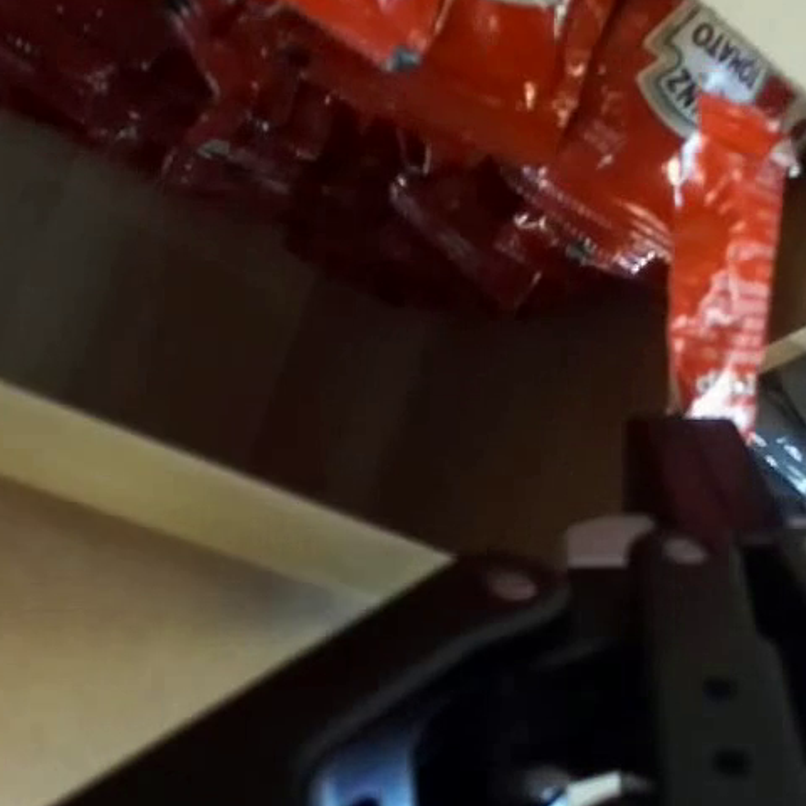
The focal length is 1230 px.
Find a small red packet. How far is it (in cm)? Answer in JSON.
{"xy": [732, 182], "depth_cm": 19.6}
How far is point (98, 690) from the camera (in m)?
0.115
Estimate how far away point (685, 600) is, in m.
0.115
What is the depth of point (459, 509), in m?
0.273
